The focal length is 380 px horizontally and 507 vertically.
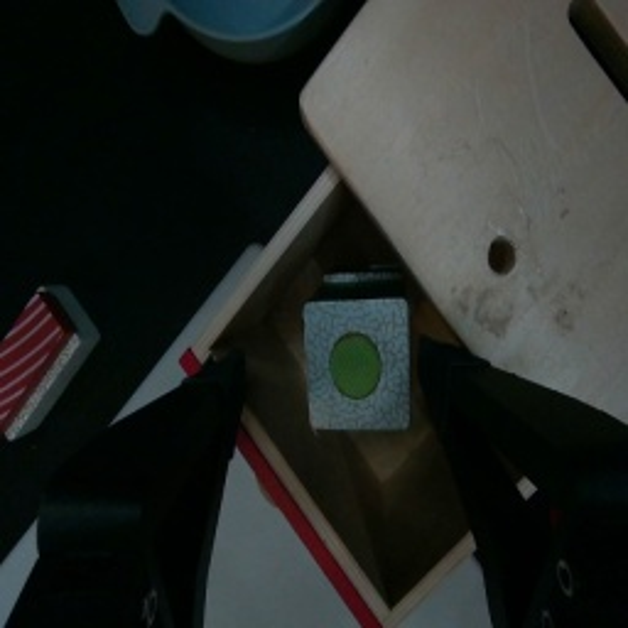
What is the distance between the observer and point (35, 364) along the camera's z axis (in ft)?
0.75

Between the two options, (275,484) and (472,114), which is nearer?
(472,114)

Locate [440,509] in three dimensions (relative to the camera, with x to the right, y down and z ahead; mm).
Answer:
(53, 62, 164)

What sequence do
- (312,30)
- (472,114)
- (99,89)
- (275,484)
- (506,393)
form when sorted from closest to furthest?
1. (506,393)
2. (472,114)
3. (275,484)
4. (312,30)
5. (99,89)

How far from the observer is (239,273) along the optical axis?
23.9cm

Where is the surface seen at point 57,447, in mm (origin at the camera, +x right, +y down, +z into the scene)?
(-174, 67, 255)

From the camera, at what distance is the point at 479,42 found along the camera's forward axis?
0.379 feet

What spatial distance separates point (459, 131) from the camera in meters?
0.12

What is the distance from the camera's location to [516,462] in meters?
0.09

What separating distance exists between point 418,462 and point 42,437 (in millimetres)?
245

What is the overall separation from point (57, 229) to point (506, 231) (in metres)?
0.27

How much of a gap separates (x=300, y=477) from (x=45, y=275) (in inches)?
8.44

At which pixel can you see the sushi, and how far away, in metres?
[361, 366], 0.137 metres

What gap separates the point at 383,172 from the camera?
4.78 inches

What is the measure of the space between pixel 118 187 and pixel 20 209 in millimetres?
70

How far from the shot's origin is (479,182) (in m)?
0.12

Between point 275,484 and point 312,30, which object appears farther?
point 312,30

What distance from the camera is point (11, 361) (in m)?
0.23
